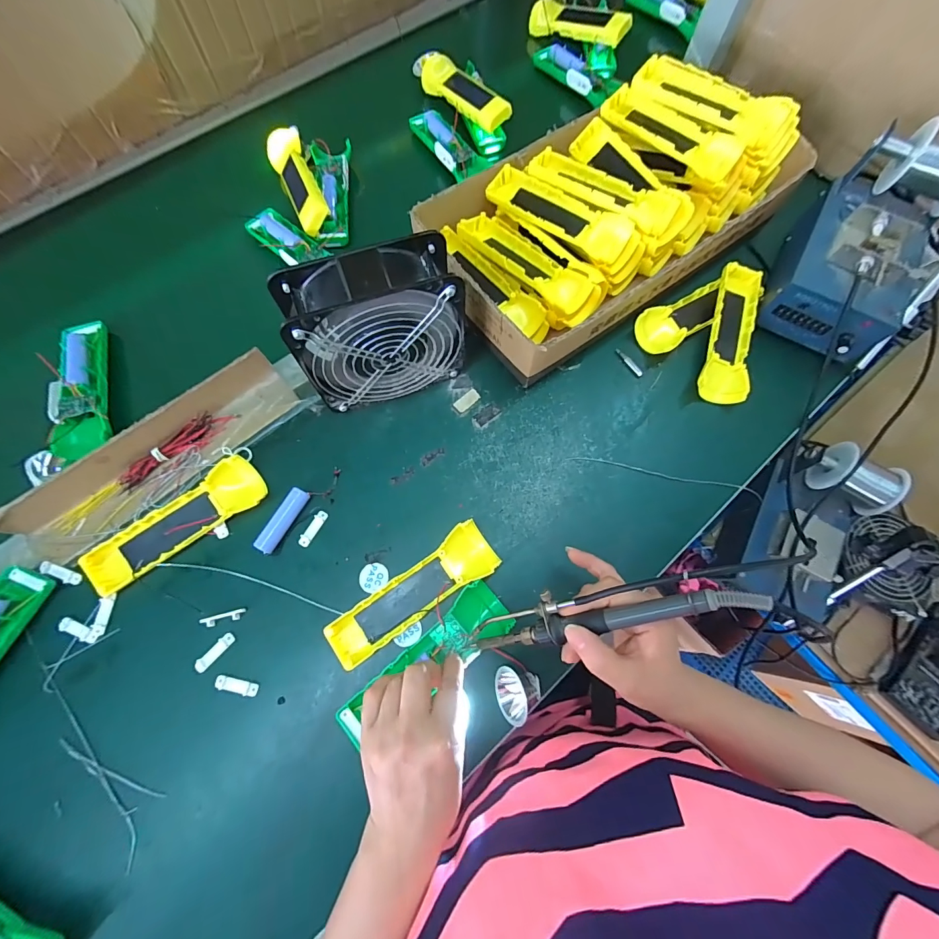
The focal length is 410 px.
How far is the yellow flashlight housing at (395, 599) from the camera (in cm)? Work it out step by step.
Endpoints: (331, 649), (487, 542)
Real size ≈ 17.5 cm
Size in the image = √((487 − 331)² + (649 − 542)²) = 189 px
Distance from the camera = focal length × real size ÷ size in the image = 410 × 17.5 ÷ 189 = 38.0 cm
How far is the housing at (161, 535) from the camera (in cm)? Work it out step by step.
Endpoints: (89, 582), (257, 470)
Real size ≈ 19.1 cm
Size in the image = √((257 − 89)² + (582 − 470)²) = 202 px
Distance from the camera = focal length × real size ÷ size in the image = 410 × 19.1 ÷ 202 = 38.8 cm
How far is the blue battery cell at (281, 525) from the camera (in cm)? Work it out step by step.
Endpoints: (303, 490), (260, 551)
Real size ≈ 7.2 cm
Size in the image = √((303 − 260)² + (551 − 490)²) = 75 px
Distance from the camera = focal length × real size ÷ size in the image = 410 × 7.2 ÷ 75 = 39.4 cm
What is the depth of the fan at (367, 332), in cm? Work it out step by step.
Endpoints: (282, 339), (464, 289)
Real size ≈ 17.7 cm
Size in the image = √((464 − 282)² + (339 − 289)²) = 189 px
Distance from the camera = focal length × real size ÷ size in the image = 410 × 17.7 ÷ 189 = 38.4 cm
